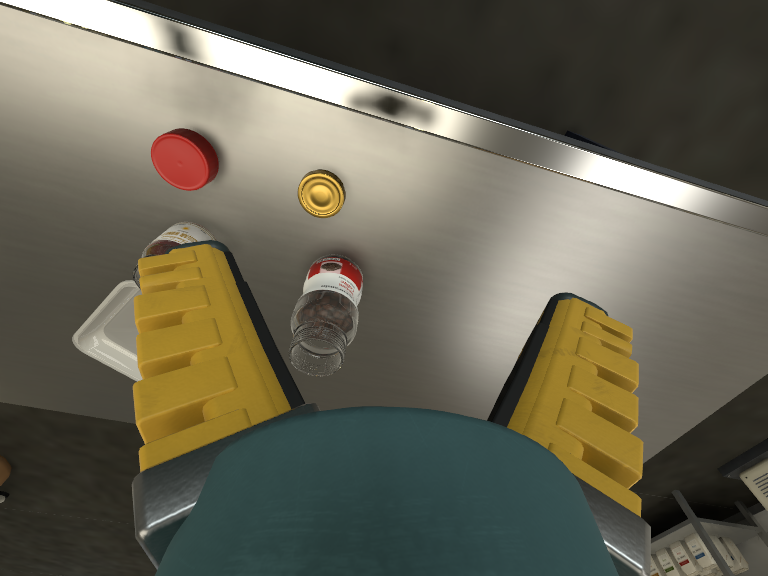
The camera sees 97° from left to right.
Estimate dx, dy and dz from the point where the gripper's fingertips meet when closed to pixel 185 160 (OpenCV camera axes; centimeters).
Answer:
(-22.7, -15.2, 26.7)

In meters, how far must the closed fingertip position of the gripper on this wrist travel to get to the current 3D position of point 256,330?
0.050

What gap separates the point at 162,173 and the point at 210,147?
63 millimetres

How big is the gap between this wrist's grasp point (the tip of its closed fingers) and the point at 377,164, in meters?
0.330

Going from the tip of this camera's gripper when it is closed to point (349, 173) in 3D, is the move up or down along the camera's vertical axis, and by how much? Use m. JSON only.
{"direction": "up", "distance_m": 0.147}

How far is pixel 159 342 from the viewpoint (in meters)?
0.069

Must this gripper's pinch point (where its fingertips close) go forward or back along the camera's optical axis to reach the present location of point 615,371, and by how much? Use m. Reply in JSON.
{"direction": "back", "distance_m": 0.035}

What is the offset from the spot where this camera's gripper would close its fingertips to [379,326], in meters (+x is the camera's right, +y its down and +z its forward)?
(-0.009, 0.056, 0.439)

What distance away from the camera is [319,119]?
0.381 meters

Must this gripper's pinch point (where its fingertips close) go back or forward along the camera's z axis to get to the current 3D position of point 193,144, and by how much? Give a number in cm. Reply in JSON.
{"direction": "forward", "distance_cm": 25.7}

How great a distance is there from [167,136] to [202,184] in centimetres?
5.7

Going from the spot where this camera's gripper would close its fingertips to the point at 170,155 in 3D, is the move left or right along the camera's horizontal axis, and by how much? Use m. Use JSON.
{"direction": "left", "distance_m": 0.242}

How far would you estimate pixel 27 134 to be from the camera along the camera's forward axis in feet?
1.301

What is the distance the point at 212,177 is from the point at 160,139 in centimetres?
6.1

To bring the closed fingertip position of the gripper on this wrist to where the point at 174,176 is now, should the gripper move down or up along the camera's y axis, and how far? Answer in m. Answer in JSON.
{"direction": "up", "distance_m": 0.137}

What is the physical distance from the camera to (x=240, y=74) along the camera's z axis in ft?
0.920

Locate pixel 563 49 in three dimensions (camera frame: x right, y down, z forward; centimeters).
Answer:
(57.4, -76.3, 108.7)

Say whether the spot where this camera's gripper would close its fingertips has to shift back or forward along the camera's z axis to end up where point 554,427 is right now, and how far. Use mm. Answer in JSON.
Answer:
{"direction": "back", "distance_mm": 50}

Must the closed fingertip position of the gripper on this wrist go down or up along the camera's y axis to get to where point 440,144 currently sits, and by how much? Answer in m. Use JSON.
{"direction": "up", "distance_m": 0.174}

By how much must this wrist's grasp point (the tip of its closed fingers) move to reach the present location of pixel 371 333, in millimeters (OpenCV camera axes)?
(-23, 69, 449)
